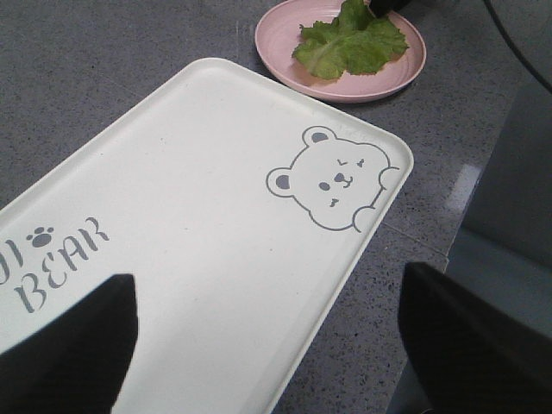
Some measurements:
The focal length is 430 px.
Prompt: From the wrist camera's view, which side of the leaf faces away from the gripper: left or right?
Response: right

Prompt: Suppose a hand presses on the camera-view right side of the leaf and shoves it sideways; will the leaf go away from the gripper or toward the gripper?
Response: toward the gripper

